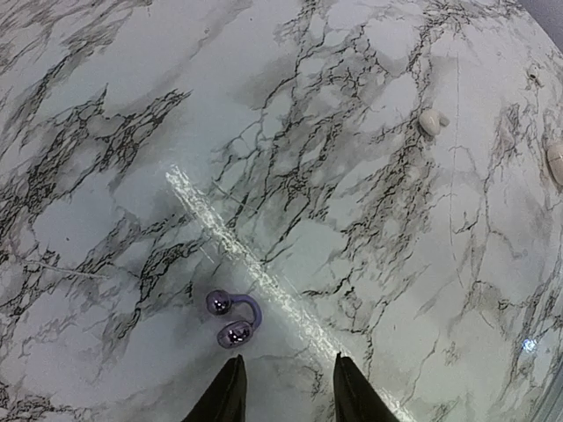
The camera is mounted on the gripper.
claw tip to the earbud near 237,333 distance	56 millimeters
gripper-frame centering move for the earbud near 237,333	left by 26 millimeters, then down by 26 millimeters
